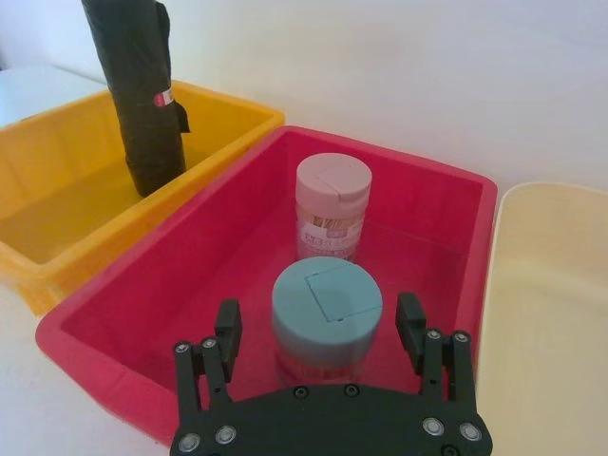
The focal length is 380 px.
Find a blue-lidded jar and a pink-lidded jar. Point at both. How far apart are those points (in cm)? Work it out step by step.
Blue-lidded jar: at (328, 306), depth ~ 16.2 cm
Pink-lidded jar: at (332, 203), depth ~ 23.1 cm
Offset in the image plane ~ 4.9 cm
Depth offset = 23.1 - 16.2 = 6.9 cm
Straight-line distance = sqrt(offset in the image plane**2 + depth offset**2) = sqrt(4.9**2 + 6.9**2) = 8.5 cm
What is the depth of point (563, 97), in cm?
28.1
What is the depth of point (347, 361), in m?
0.16
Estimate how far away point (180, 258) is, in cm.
23.2
